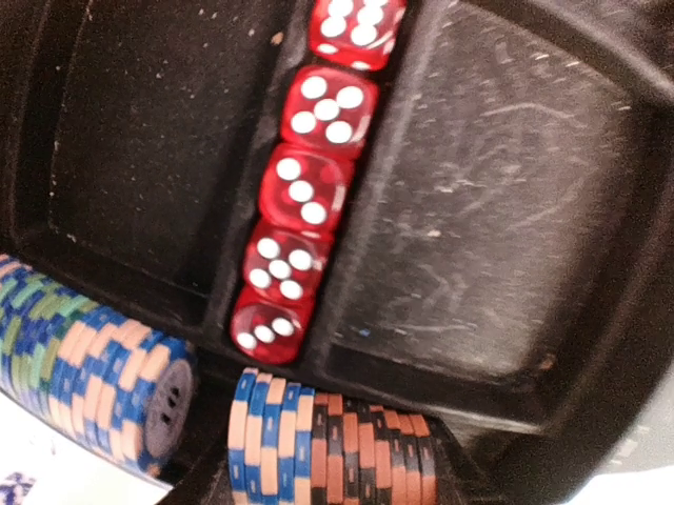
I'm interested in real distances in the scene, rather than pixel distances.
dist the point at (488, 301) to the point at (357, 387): 4.0 cm
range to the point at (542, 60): 6.8 cm
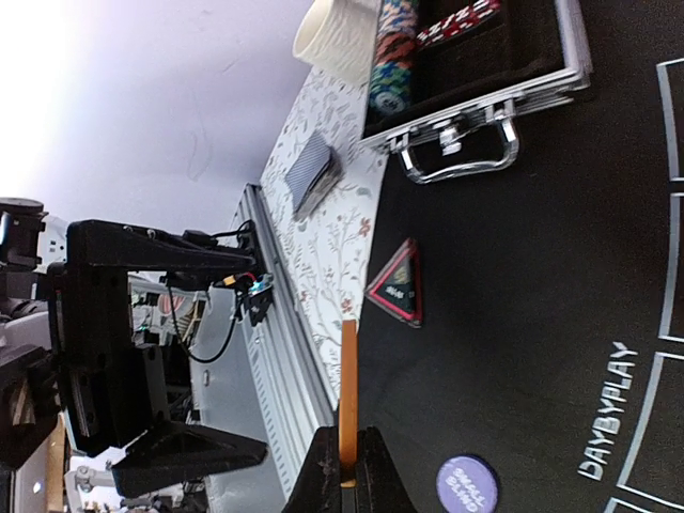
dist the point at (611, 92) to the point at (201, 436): 30.2 cm
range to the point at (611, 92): 15.7 cm
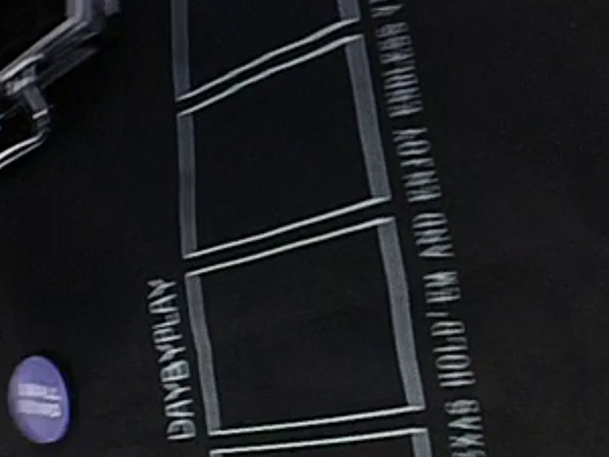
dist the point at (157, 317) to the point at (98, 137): 10.7 cm
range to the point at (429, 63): 24.9 cm
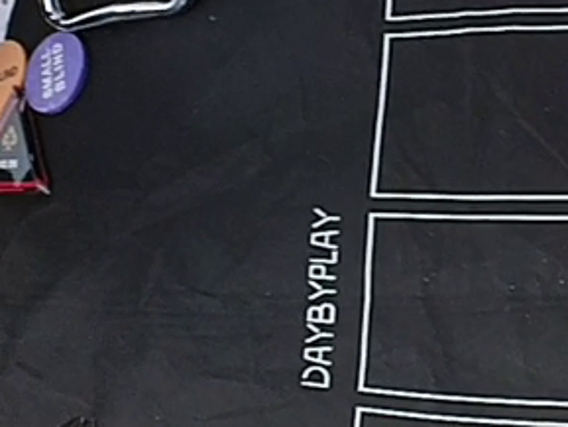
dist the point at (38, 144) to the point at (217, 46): 11.9 cm
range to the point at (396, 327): 25.3 cm
